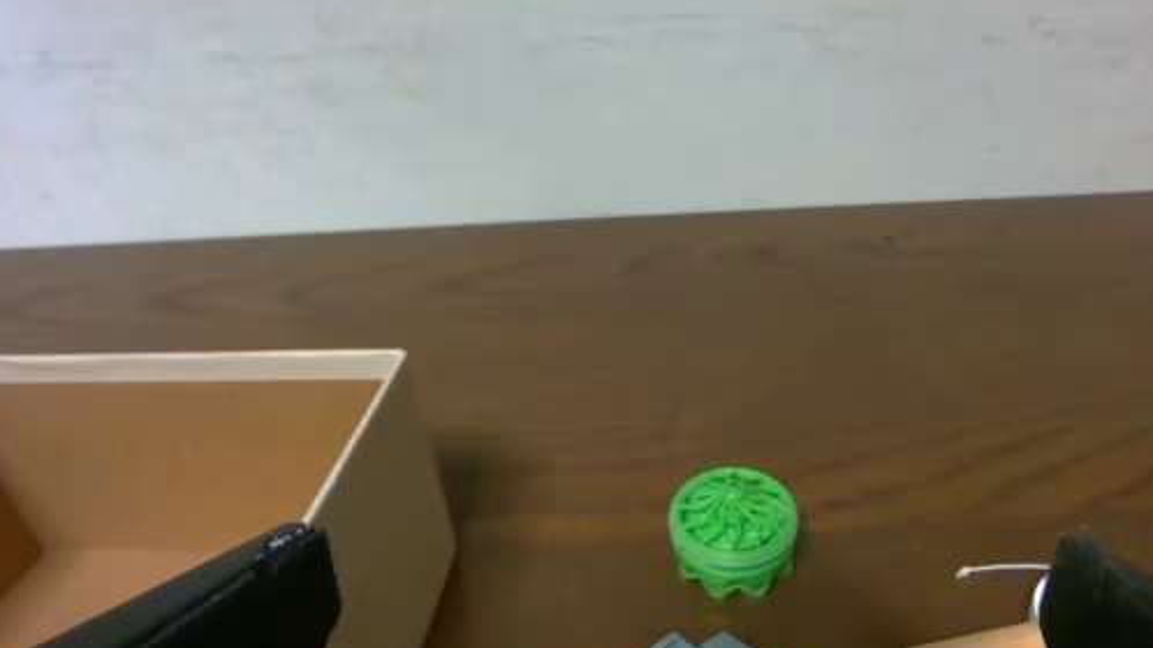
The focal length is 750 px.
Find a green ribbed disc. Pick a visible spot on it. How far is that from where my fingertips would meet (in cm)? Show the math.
Where the fingertips would meet: pixel (676, 592), depth ~ 9.5 cm
Green ribbed disc: pixel (735, 512), depth ~ 29.8 cm
Forward = object depth - fingertip depth = 29.8 - 9.5 = 20.3 cm
Right of the fingertips ~ 2.3 cm
Down from the fingertips ~ 4.3 cm
Distance = sqrt(forward**2 + right**2 + down**2) = sqrt(20.3**2 + 2.3**2 + 4.3**2) = 20.9 cm
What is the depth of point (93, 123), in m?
0.56
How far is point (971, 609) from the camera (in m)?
0.28
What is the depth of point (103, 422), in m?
0.28
